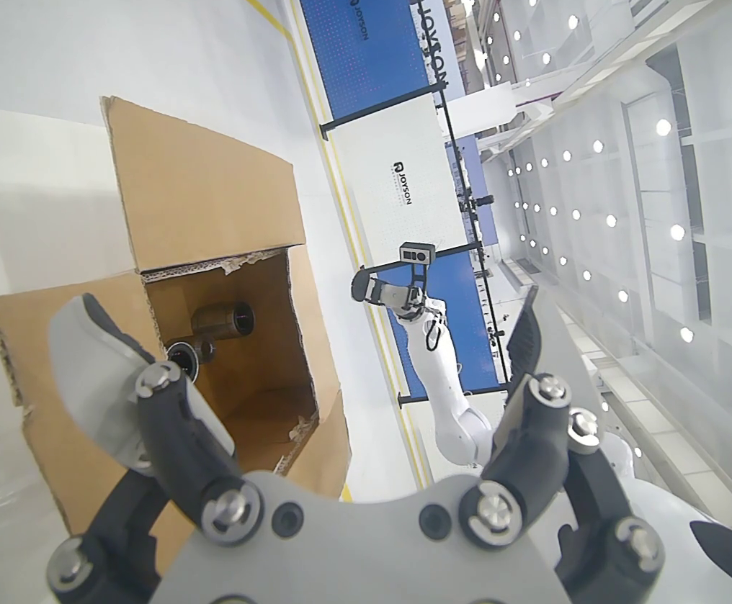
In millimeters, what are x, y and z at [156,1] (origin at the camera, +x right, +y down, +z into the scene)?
(-918, -1311, 1335)

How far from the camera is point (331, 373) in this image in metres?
0.522

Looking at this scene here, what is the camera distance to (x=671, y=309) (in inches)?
191.38

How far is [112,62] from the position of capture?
1.088 metres

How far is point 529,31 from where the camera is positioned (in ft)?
18.863

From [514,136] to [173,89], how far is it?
6.563 m

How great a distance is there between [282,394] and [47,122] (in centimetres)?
44.4

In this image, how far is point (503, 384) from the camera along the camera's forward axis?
341.9cm

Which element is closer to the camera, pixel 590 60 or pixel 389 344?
pixel 389 344

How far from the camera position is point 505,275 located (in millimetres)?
6922

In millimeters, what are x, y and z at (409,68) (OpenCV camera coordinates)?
(363, -1938, 2695)

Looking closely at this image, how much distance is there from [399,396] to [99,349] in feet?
12.493

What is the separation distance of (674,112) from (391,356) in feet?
15.390

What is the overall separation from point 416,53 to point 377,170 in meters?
0.989

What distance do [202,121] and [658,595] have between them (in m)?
1.932

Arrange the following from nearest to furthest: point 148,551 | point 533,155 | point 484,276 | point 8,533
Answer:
point 148,551 < point 8,533 < point 484,276 < point 533,155

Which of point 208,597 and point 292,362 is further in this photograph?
point 292,362

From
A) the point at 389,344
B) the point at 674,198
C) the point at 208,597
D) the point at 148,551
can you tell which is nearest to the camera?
the point at 208,597

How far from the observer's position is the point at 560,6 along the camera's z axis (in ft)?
15.676

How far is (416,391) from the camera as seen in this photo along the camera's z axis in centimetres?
373.8

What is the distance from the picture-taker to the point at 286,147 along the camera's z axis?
7.634ft

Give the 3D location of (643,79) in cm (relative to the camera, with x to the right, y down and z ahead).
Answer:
(372.4, -295.9, 419.0)

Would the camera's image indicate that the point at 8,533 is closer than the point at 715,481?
Yes
